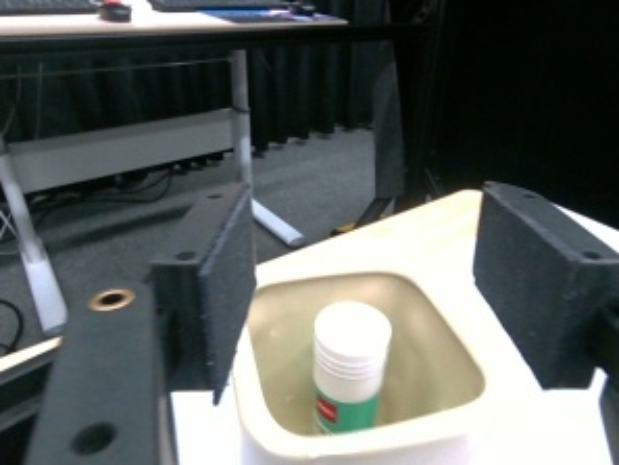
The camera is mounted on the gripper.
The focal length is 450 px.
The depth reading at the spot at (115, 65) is 173 centimeters.
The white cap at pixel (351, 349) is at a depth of 15 centimeters.
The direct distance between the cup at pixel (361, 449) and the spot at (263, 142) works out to 226 centimeters.
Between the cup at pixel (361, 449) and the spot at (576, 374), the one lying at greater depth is the cup at pixel (361, 449).
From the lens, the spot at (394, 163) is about 140 centimeters away.
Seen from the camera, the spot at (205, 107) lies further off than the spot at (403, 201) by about 54 centimeters.
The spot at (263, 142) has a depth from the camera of 230 centimeters.
